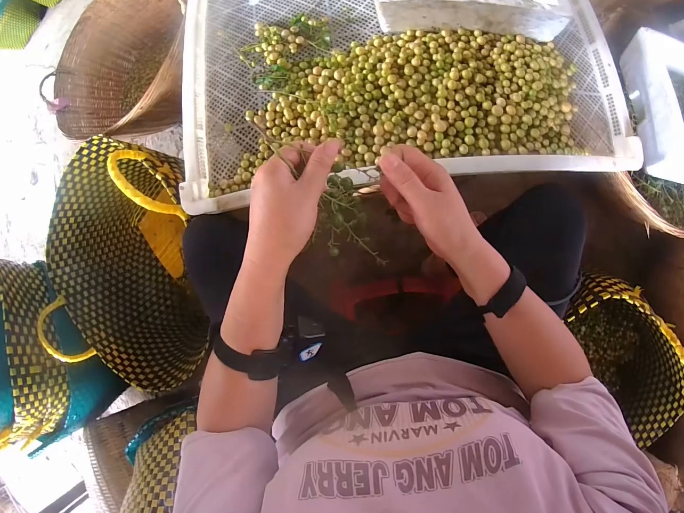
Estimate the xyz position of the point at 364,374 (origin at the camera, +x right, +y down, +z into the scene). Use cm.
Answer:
(2.5, 13.1, 35.0)

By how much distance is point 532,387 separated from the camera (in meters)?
0.30

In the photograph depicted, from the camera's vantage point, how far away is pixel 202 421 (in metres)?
0.31

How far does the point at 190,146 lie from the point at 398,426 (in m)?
0.54

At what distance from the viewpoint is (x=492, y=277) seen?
29.3cm

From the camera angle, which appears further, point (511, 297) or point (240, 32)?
point (240, 32)

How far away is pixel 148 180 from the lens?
101.3cm

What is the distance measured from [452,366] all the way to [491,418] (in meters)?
0.14

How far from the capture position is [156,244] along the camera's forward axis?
109.5cm

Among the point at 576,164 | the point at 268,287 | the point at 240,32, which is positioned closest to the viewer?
the point at 268,287

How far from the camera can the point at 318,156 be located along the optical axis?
11.00 inches

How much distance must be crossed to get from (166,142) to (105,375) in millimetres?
882

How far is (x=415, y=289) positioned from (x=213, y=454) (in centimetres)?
66.8

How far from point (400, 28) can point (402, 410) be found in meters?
0.57

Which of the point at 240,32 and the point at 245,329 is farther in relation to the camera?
the point at 240,32

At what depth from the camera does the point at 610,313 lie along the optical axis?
2.669 ft

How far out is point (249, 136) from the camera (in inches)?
21.21

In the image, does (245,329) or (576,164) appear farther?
(576,164)

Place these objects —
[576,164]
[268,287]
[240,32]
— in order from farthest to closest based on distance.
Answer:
[240,32], [576,164], [268,287]

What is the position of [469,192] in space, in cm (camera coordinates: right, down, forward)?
(38.9, -20.0, 93.8)

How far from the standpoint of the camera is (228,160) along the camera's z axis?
21.63 inches

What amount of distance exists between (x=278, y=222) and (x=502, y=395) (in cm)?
30.7

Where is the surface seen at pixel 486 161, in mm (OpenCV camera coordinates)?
(217, -146, 446)
